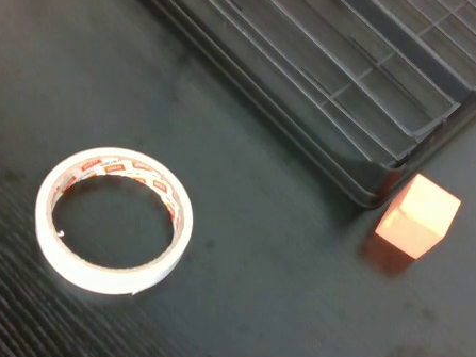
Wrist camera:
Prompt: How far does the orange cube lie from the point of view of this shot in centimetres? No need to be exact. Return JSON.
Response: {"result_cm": 44}

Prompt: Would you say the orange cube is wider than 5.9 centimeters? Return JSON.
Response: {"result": false}

